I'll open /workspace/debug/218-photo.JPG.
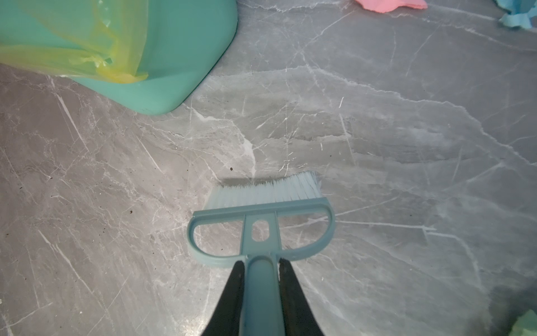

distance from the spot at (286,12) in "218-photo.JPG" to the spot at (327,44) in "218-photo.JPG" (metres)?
0.070 m
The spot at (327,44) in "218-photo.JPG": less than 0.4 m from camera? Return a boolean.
true
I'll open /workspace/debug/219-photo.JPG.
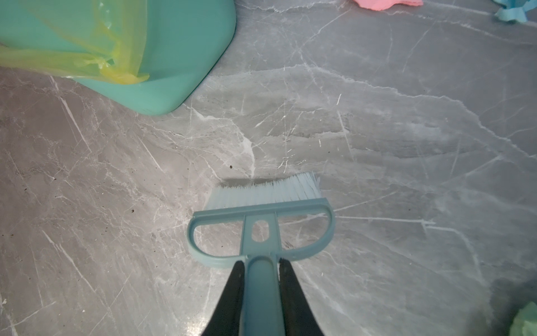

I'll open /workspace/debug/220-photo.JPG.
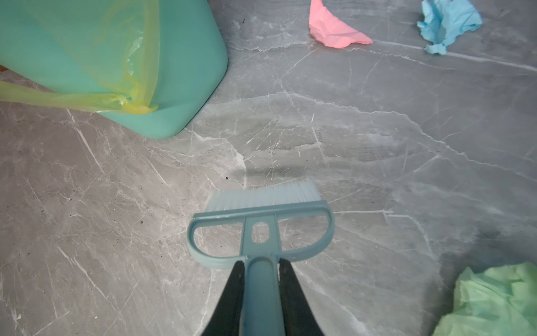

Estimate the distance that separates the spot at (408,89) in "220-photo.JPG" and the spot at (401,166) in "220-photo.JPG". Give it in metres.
0.090 m
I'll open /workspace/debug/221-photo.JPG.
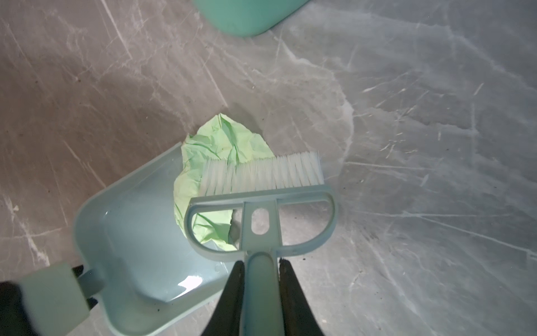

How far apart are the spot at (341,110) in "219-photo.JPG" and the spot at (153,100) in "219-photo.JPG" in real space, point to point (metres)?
0.202 m
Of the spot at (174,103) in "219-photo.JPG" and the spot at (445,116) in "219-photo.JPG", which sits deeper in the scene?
the spot at (174,103) in "219-photo.JPG"
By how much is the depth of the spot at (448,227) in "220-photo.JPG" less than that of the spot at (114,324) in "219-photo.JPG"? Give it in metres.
0.027 m
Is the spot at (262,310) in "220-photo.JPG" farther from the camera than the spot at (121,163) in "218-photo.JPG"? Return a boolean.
false
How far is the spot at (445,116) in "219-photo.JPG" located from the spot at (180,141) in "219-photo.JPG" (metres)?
0.269 m
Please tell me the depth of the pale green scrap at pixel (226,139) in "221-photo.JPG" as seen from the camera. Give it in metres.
0.179 m
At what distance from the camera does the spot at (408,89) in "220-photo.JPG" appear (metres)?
0.219 m
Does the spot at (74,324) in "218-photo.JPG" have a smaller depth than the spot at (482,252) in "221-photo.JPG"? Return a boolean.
false
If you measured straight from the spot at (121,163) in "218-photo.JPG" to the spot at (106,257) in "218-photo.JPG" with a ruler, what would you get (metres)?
0.104 m
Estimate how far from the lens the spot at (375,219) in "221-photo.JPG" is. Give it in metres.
0.161 m
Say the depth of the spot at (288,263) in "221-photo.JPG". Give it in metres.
0.081 m
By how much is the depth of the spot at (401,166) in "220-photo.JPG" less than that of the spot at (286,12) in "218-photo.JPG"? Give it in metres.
0.035 m
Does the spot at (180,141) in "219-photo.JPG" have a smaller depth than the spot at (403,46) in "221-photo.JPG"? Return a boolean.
false
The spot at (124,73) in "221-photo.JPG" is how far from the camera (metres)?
0.205 m
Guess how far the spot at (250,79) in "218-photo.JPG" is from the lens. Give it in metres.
0.223 m
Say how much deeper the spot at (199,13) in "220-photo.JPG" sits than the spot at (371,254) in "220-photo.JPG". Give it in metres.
0.033 m
